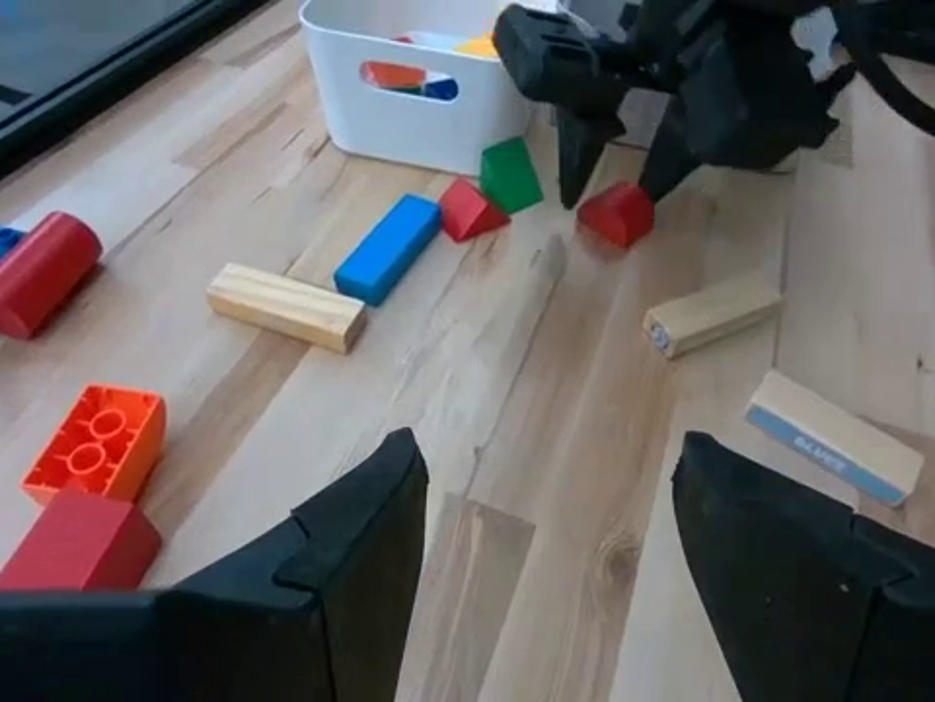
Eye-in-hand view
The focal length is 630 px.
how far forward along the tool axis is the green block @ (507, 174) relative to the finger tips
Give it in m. 0.300 m
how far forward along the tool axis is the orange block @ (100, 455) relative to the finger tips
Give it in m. 0.121 m
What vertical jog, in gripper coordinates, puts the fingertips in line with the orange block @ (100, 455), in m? Down by 0.065 m
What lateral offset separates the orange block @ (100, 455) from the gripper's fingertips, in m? Left by 0.164 m
